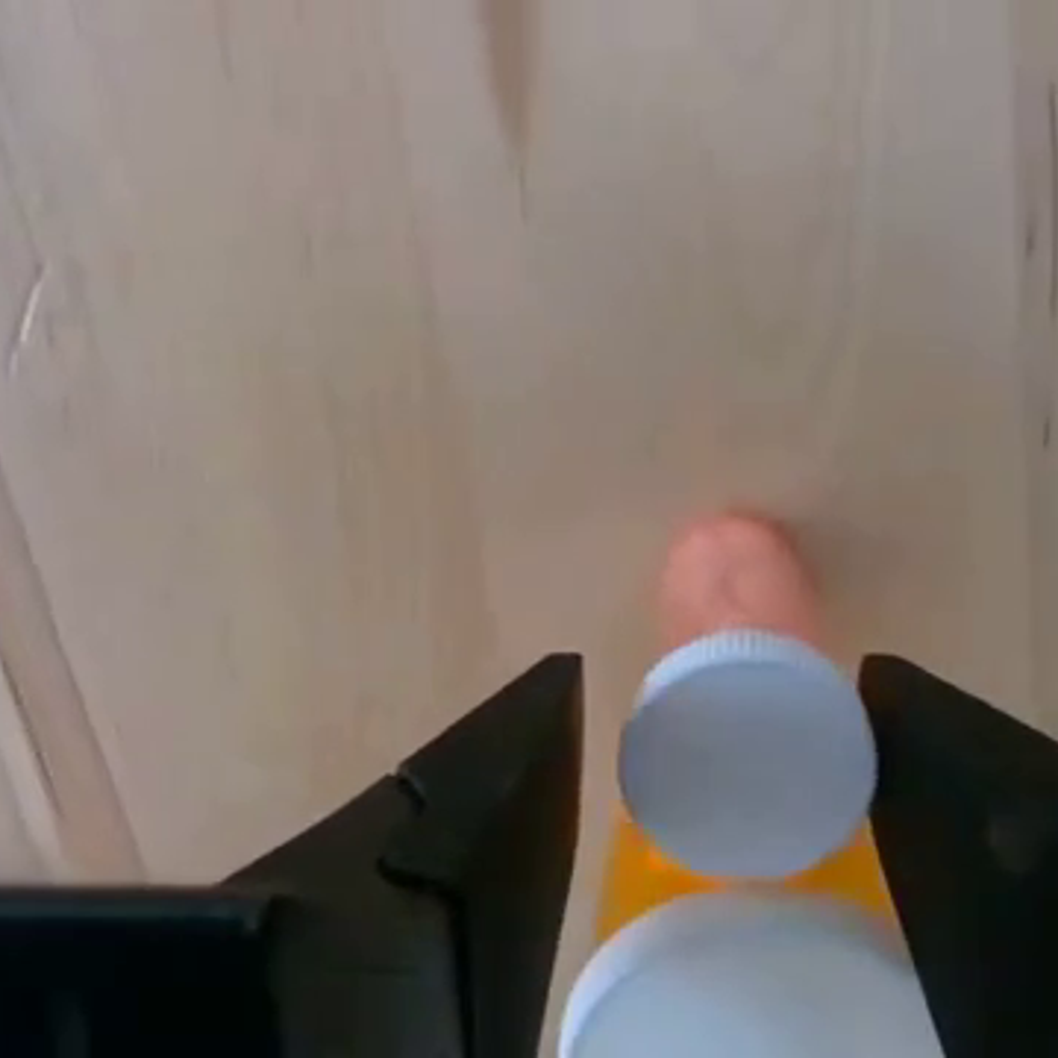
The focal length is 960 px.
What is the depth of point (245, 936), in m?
0.034
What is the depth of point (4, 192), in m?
0.147
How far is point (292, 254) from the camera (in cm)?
14.9
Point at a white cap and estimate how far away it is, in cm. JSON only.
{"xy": [745, 750], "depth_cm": 9.7}
